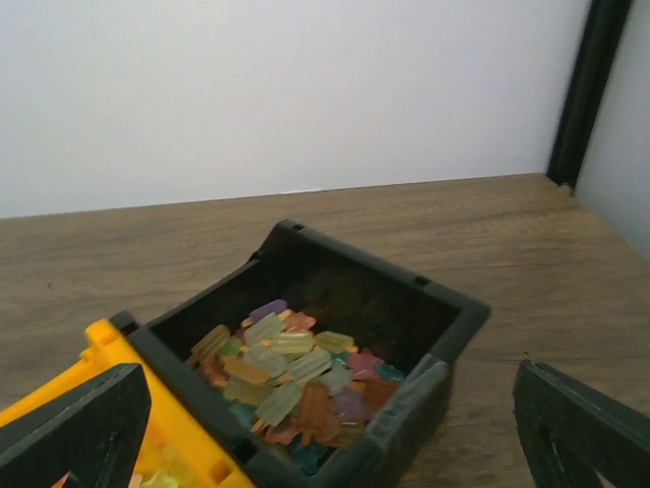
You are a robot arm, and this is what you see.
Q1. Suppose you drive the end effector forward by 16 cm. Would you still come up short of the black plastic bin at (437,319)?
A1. No

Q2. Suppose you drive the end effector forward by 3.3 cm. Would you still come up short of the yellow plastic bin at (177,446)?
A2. No

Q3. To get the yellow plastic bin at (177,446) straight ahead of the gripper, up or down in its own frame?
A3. It's down in the gripper's frame.

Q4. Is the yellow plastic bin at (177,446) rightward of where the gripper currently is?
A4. No

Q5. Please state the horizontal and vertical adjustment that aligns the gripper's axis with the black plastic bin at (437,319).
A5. The gripper should go 53 mm right and 45 mm down.

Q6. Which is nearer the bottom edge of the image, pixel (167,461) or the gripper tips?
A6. Pixel (167,461) is nearer the bottom of the image than the gripper tips.

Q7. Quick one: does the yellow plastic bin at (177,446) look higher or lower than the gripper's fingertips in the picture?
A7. In the picture, the yellow plastic bin at (177,446) appears lower than the gripper's fingertips.

